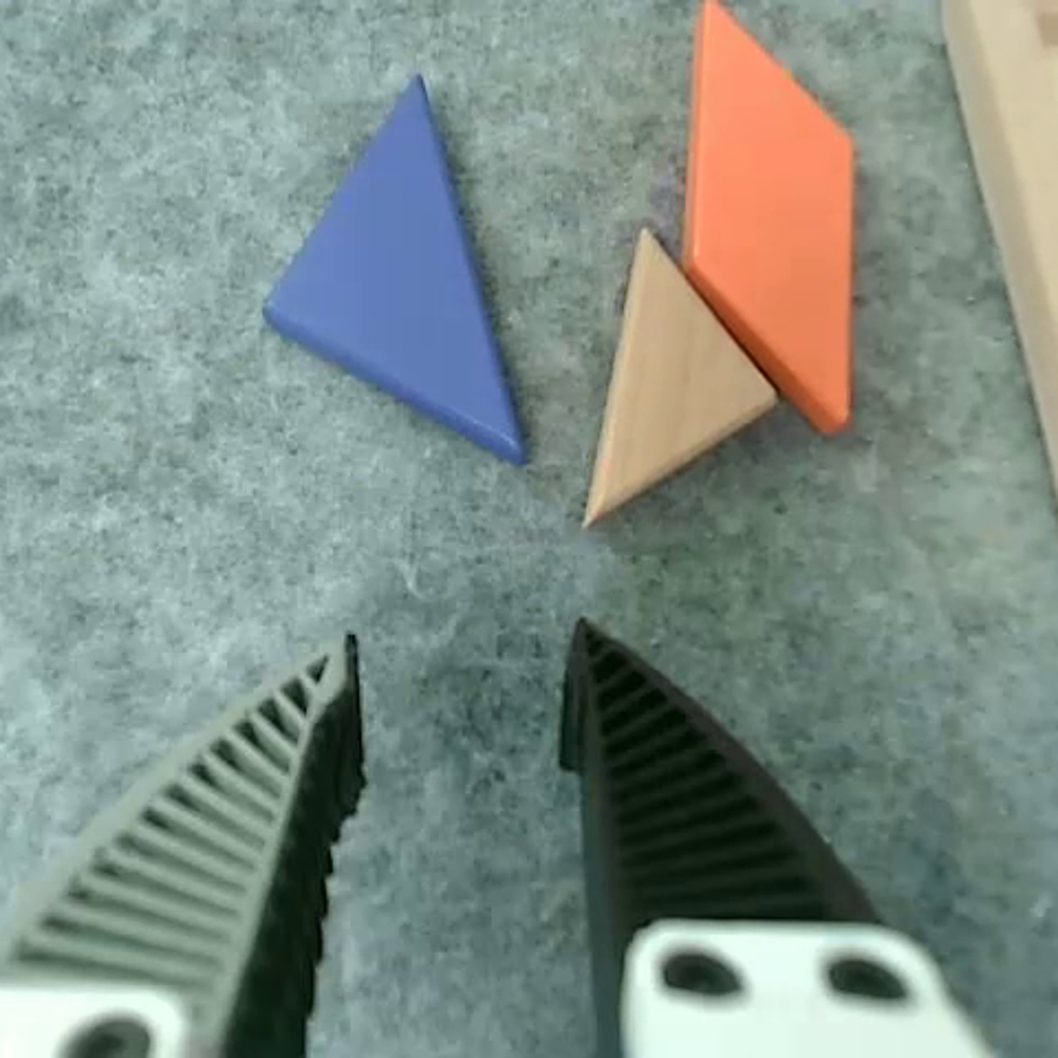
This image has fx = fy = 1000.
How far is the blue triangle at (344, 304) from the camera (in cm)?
15.3
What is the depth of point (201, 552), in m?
0.153
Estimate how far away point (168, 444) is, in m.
0.156
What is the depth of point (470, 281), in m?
0.155
